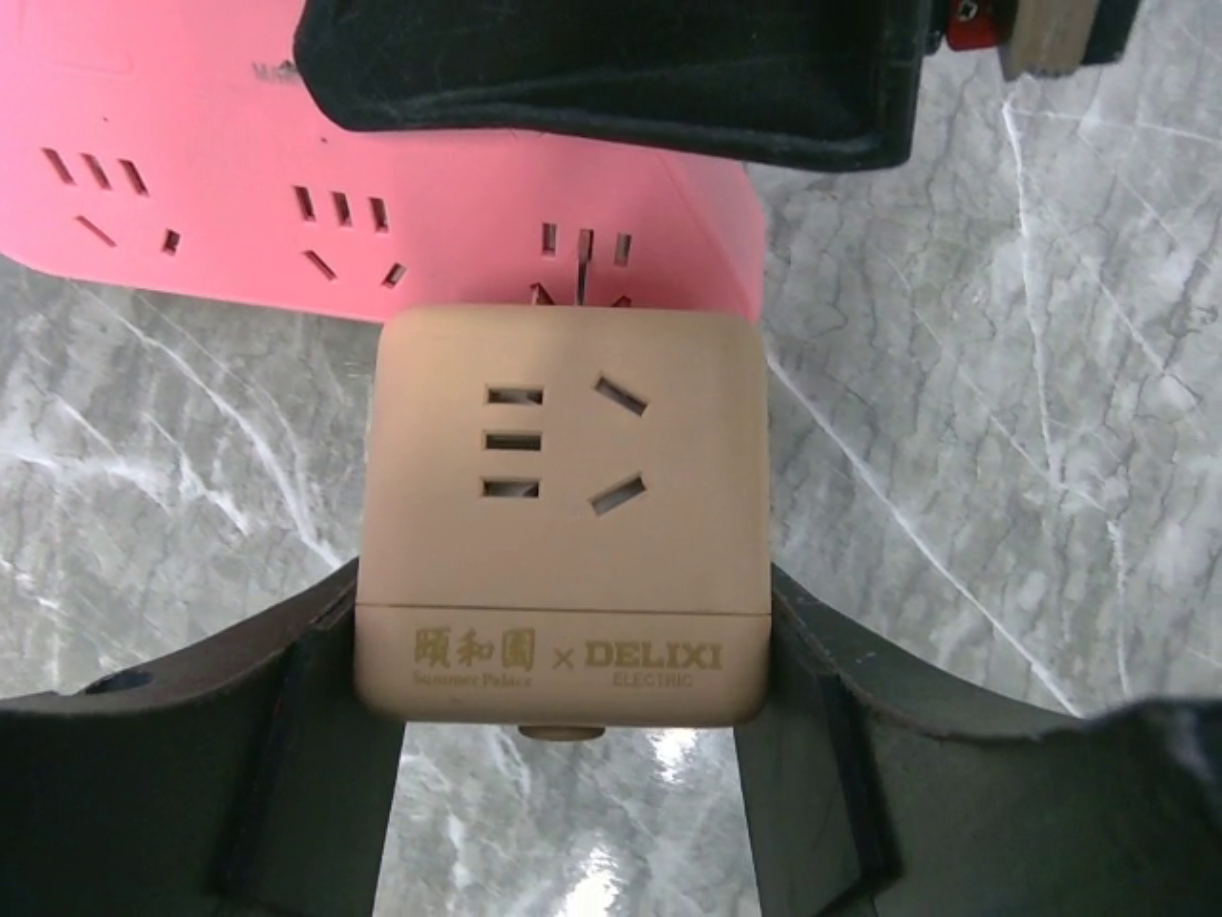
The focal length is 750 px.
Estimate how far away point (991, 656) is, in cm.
18.7
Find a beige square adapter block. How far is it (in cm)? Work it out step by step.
Location: (566, 549)
Edges: (560, 725), (570, 309)
Size in pixels = √((570 − 560)² + (725 − 309)²) = 416 px
Actual size ≈ 5.4 cm
Depth = focal length × actual size ÷ size in pixels = 750 × 5.4 ÷ 416 = 9.7 cm
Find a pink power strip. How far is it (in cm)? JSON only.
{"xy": [172, 161], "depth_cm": 12.4}
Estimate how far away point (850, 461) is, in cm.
18.1
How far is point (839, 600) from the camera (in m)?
0.18
